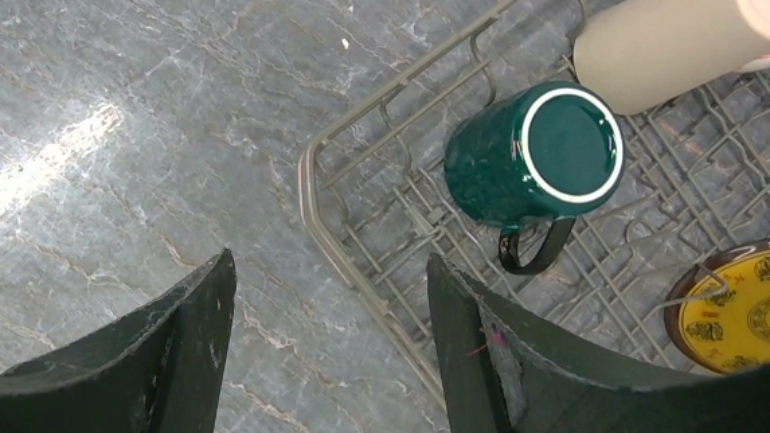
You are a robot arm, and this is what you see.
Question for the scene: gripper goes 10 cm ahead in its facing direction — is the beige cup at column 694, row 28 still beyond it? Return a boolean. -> True
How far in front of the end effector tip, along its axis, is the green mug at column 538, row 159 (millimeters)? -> ~130 mm.
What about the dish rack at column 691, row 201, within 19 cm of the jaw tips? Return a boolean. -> False
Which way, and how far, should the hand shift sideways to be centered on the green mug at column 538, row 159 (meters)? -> 0.119 m right.
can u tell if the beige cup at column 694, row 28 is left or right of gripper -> Right.
